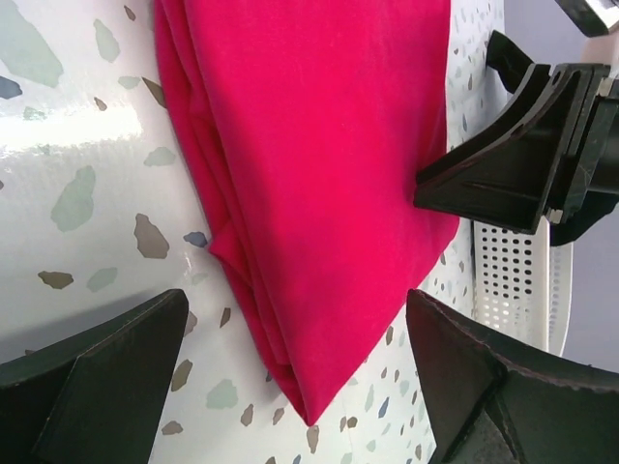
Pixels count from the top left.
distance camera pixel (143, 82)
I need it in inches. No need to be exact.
Estimated at 6 inches.
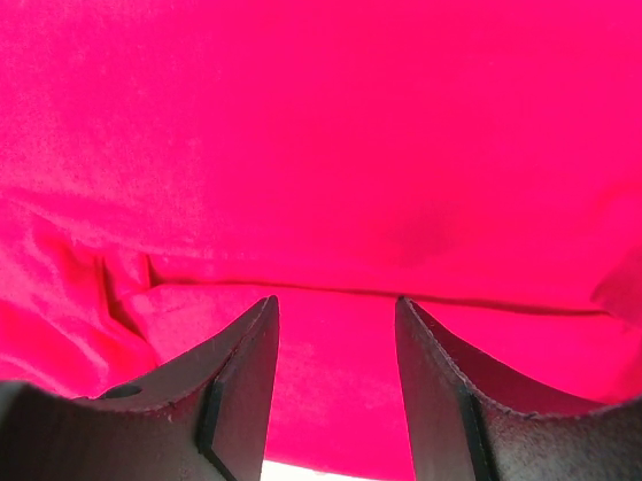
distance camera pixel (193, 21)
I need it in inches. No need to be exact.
Estimated at 6 inches.
